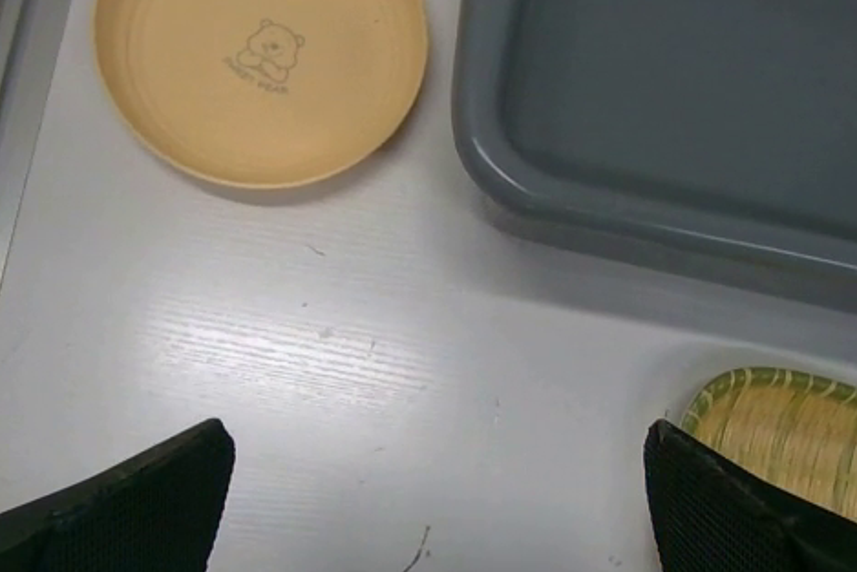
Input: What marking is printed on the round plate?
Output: A cartoon bear with lettering
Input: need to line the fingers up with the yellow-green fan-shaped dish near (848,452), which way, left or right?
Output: With the gripper as reference, the yellow-green fan-shaped dish near (848,452) sits to the right.
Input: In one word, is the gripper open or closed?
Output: Open
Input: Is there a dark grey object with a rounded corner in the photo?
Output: Yes, there is a dark grey tray-like object at the upper right.
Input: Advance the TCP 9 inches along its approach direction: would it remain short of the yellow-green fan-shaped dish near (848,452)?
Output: no
